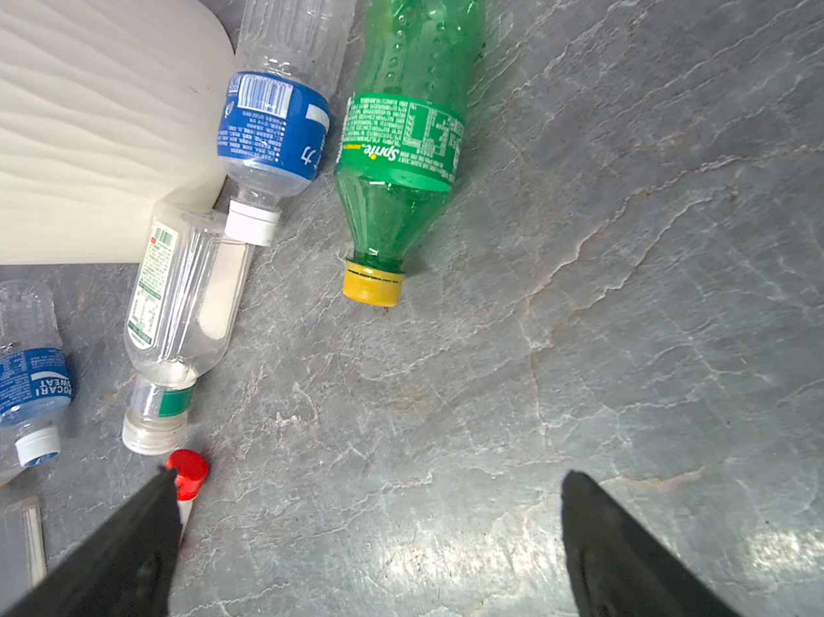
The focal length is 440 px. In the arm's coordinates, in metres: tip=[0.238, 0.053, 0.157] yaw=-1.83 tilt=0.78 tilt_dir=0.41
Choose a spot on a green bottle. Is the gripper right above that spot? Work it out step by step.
Green bottle: pixel (425, 13)
Spot straight below the gripper: (518, 385)
Gap right in the picture: about -0.022 m
Gap up in the picture: about 0.163 m
Picture right, in the arm's axes = (cos(yaw), sin(yaw)) = (cos(-1.83), sin(-1.83)) = (-0.256, -0.967)
Picture up, in the arm's axes = (-sin(yaw), cos(yaw)) = (0.967, -0.256)
Move = gap right * picture right + gap up * picture up = -0.022 * (-0.256, -0.967) + 0.163 * (0.967, -0.256) = (0.163, -0.020) m
New position = tip + move = (0.238, 0.053) + (0.163, -0.020) = (0.401, 0.033) m
Distance to move = sqrt(0.163^2 + (-0.020)^2) = 0.164 m
Lined up (within 0.02 m)? 0.164 >= 0.02, so no
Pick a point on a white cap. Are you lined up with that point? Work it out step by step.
White cap: pixel (251, 222)
Spot straight below the gripper: (518, 385)
Gap right in the picture: about -0.142 m
Gap up in the picture: about 0.084 m
Picture right, in the arm's axes = (cos(yaw), sin(yaw)) = (cos(-1.83), sin(-1.83)) = (-0.256, -0.967)
Picture up, in the arm's axes = (-sin(yaw), cos(yaw)) = (0.967, -0.256)
Move = gap right * picture right + gap up * picture up = -0.142 * (-0.256, -0.967) + 0.084 * (0.967, -0.256) = (0.118, 0.116) m
New position = tip + move = (0.238, 0.053) + (0.118, 0.116) = (0.356, 0.169) m
Distance to move = sqrt(0.118^2 + 0.116^2) = 0.165 m
Lined up (within 0.02 m)? 0.165 >= 0.02, so no
